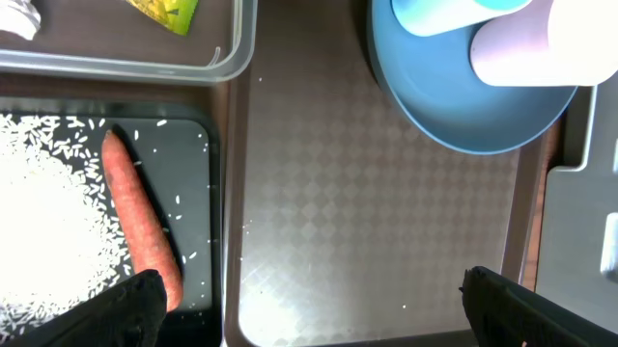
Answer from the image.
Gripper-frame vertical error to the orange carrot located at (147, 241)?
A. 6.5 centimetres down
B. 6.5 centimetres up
A
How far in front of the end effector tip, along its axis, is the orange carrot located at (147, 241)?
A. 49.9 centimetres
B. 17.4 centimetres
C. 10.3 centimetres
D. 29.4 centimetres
C
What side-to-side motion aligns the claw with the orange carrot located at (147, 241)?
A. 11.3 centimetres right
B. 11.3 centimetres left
B
